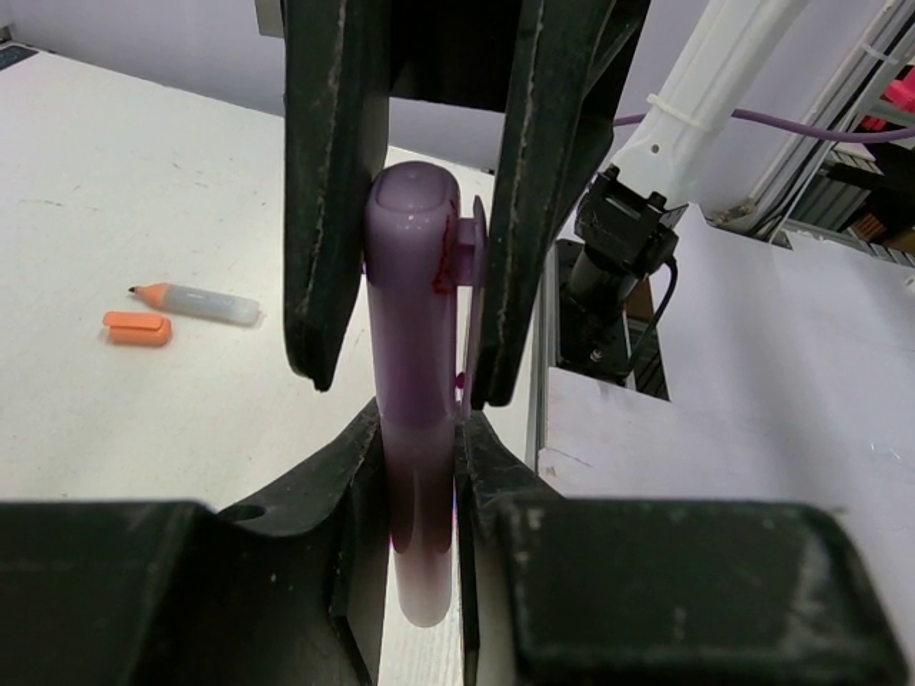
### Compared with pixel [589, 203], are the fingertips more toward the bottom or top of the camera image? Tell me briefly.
The fingertips are nearer the bottom of the camera image than pixel [589, 203].

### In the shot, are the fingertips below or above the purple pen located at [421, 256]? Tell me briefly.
In the shot, the fingertips are below the purple pen located at [421, 256].

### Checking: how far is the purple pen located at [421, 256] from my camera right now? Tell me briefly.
The purple pen located at [421, 256] lies at roughly 3.2 inches from the camera.

